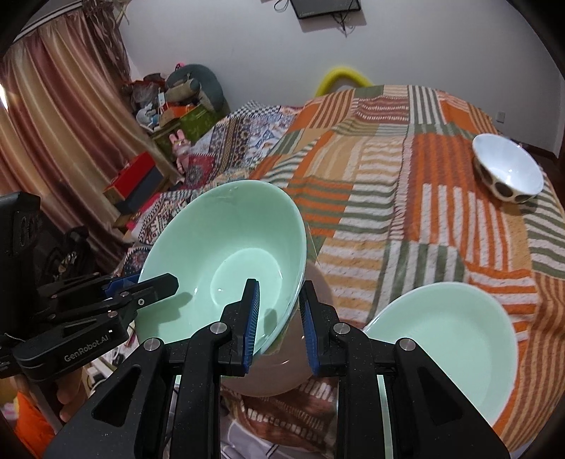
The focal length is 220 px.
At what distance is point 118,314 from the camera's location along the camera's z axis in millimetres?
98

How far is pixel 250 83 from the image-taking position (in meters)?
1.328

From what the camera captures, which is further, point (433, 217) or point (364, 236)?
point (364, 236)

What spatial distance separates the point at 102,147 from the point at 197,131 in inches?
30.02

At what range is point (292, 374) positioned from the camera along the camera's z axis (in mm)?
155

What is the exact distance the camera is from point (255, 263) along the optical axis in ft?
0.537

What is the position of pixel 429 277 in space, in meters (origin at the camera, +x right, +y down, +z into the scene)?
(0.161, 0.045, 0.187)

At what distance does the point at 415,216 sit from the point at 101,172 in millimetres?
1751

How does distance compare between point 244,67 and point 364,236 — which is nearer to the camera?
point 364,236

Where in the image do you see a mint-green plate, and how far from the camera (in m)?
(448,342), 0.140 m

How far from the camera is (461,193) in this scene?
0.212 m

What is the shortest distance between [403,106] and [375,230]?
0.494 meters

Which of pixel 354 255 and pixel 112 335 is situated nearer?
pixel 112 335

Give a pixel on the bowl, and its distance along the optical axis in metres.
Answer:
[226, 261], 0.177 metres

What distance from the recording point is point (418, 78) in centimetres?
90.6

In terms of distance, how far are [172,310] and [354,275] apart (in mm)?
192

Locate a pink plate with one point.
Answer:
(268, 374)

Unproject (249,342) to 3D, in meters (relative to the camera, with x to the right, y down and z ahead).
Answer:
(-0.010, 0.041, 0.076)

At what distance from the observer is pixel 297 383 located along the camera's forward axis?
0.496 feet

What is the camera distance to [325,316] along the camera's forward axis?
0.085m
